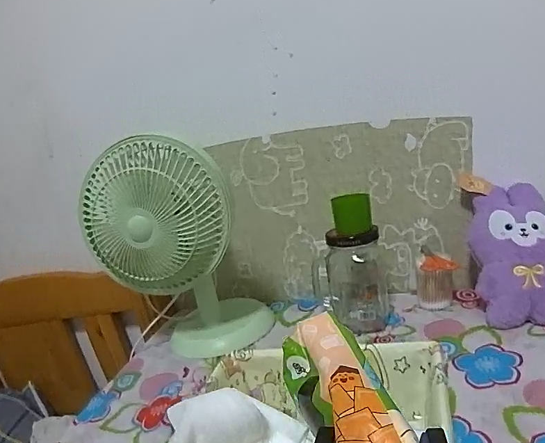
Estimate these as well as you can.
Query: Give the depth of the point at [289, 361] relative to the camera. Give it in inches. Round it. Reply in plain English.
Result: The point at [289, 361] appears at a camera distance of 6 in.
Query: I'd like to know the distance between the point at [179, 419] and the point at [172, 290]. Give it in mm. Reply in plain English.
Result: Straight-line distance, the point at [179, 419] to the point at [172, 290]: 447 mm.
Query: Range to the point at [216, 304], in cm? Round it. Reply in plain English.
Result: The z-distance from the camera to the point at [216, 304] is 65 cm.
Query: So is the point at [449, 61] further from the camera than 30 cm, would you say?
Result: yes
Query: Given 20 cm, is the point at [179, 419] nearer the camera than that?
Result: yes
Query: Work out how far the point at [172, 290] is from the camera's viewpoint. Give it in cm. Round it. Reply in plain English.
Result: The range from the camera to the point at [172, 290] is 57 cm.
